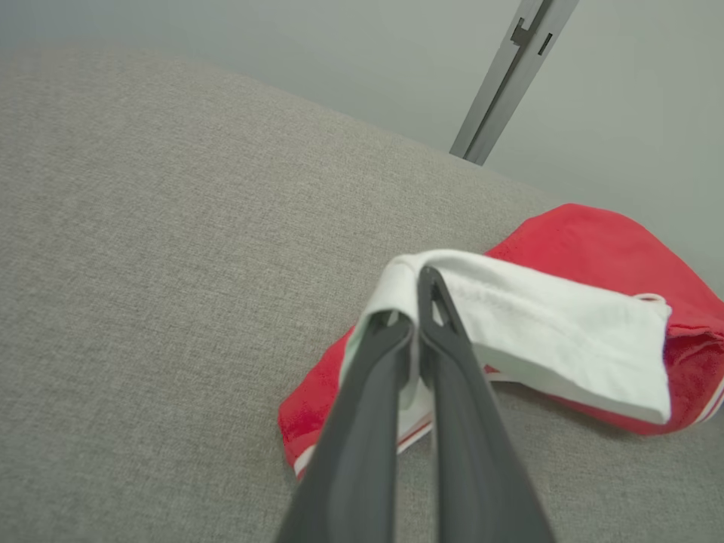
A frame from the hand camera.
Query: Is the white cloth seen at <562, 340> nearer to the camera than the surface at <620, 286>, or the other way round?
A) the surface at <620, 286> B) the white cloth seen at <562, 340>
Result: B)
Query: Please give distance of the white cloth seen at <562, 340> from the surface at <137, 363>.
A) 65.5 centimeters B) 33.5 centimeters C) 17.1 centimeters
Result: C)
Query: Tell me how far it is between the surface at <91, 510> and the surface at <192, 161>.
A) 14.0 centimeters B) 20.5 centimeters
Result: B)
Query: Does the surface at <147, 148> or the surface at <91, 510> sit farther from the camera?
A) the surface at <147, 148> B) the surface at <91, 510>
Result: A)
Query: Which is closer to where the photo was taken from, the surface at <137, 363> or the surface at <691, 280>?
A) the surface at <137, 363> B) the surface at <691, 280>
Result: A)
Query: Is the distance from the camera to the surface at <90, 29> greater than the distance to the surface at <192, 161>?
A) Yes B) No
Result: A)
